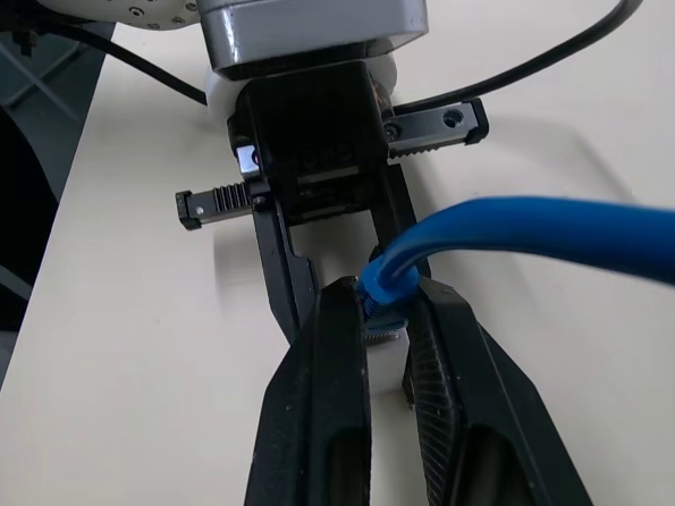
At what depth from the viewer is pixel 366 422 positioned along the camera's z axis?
0.199ft

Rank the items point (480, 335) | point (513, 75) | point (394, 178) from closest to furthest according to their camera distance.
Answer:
point (480, 335), point (394, 178), point (513, 75)

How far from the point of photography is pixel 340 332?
0.072m

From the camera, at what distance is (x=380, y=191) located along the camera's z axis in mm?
133

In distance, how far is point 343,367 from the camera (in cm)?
6.7

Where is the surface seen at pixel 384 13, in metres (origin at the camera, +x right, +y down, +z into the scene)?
(0.009, -0.045, 0.084)

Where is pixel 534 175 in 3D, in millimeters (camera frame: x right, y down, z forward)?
(91, -36, 206)

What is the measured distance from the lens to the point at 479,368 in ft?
0.217

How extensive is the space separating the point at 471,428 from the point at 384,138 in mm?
85

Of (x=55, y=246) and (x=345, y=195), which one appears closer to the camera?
(x=345, y=195)

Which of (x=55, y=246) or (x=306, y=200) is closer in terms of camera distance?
(x=306, y=200)

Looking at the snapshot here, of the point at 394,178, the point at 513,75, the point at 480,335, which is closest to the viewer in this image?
the point at 480,335

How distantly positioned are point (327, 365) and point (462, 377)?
2.0 centimetres

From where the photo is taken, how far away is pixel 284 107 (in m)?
0.120

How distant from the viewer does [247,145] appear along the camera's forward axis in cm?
12.9

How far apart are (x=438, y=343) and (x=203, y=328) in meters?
0.139

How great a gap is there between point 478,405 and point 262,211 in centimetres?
8.7

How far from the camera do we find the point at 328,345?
0.070 m

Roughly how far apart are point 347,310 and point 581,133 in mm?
193

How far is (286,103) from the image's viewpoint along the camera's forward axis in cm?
12.0

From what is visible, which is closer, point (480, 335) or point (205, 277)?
point (480, 335)

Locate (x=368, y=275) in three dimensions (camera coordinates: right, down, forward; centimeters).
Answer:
(0.6, 0.4, 8.3)
